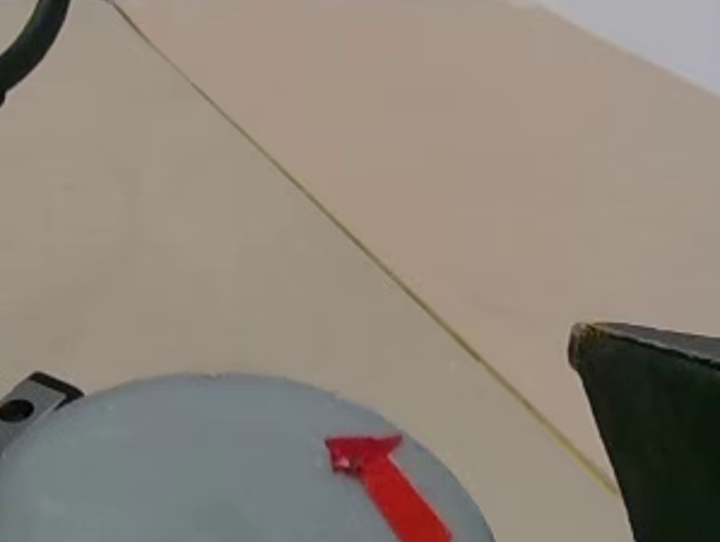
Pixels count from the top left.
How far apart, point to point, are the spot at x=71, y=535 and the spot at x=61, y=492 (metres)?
0.004 m

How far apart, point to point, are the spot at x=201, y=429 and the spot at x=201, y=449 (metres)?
0.002 m

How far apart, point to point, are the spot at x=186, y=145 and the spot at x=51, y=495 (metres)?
0.420 m

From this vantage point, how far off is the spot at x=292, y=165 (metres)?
0.476 m

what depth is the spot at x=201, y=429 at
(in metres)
0.080 m

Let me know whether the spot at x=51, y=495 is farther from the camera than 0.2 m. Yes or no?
no

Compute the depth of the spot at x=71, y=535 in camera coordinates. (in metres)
0.070 m

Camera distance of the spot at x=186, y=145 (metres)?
0.479 m

